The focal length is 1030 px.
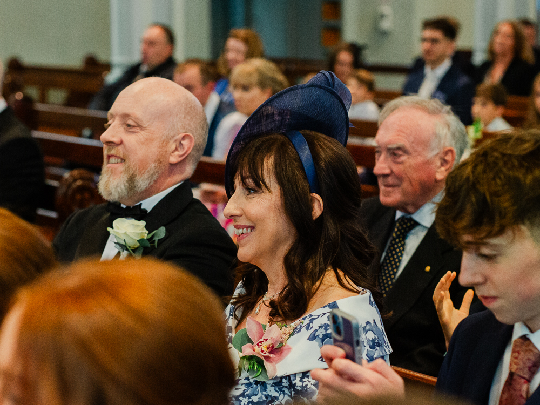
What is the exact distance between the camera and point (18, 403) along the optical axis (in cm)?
102

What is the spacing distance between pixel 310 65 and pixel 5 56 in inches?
135

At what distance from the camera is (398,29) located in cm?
1399

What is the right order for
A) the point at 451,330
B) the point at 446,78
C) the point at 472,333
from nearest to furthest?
the point at 472,333 < the point at 451,330 < the point at 446,78

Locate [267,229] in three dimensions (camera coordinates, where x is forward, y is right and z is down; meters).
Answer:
(2.31, -0.01, 0.06)

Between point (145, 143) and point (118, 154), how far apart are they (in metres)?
0.09

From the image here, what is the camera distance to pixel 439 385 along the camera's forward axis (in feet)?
6.31

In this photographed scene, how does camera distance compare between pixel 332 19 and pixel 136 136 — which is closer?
pixel 136 136

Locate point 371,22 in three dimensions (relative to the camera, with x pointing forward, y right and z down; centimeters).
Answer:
(1437, 140, -248)

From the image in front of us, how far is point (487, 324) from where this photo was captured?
1862 mm

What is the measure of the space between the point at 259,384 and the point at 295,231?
1.20ft

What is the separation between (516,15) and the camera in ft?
35.0

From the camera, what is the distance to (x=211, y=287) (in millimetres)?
2875

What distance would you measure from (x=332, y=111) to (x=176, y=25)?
907 cm

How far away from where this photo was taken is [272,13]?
1541 cm

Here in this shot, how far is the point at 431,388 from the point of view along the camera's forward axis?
2.10 m

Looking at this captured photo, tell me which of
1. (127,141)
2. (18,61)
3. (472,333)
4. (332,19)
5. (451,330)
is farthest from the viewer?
(332,19)

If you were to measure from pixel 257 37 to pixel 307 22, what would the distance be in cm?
824

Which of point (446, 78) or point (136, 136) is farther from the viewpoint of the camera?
point (446, 78)

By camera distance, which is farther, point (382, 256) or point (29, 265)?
point (382, 256)

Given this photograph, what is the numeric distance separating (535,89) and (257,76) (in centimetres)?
197

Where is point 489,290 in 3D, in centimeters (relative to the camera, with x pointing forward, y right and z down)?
(168, 36, 14)

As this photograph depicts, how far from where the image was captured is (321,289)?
2293mm
